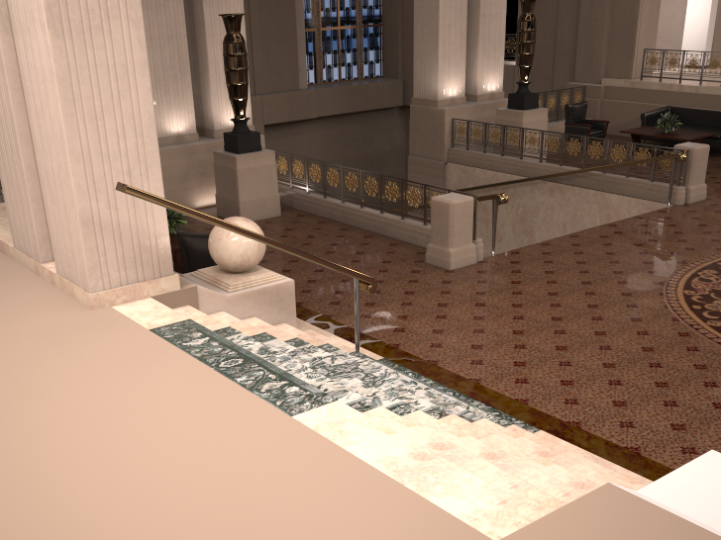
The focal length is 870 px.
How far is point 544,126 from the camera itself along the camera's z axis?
16593mm

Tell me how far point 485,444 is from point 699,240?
24.9ft

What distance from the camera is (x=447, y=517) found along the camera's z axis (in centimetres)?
380

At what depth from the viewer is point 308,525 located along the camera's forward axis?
3765mm

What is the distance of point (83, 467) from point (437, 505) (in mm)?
1806

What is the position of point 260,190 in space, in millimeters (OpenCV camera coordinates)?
(-1458, -1144, 13064)

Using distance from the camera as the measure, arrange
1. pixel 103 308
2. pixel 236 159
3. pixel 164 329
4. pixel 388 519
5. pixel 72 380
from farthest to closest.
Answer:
pixel 236 159 > pixel 103 308 > pixel 164 329 > pixel 72 380 > pixel 388 519

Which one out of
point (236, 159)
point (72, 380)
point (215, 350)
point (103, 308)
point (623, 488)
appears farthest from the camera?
point (236, 159)

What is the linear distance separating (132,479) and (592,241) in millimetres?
8593

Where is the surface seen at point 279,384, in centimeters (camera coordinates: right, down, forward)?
(-49, 69, 523)

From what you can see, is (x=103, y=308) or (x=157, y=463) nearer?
(x=157, y=463)

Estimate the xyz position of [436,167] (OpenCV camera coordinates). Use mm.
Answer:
(1444, -1922, 17192)

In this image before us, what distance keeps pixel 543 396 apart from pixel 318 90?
17.0 m

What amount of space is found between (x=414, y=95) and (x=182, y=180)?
568 cm

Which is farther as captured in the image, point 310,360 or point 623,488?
point 310,360

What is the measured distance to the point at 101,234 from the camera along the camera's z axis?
6.54 metres

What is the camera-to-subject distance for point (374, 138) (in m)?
25.3

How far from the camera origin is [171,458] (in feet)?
14.4

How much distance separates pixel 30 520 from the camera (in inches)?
152

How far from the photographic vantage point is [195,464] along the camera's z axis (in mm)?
4312

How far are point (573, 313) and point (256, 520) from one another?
5.93 meters

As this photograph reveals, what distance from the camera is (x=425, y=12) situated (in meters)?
16.8

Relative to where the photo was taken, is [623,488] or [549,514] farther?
[623,488]
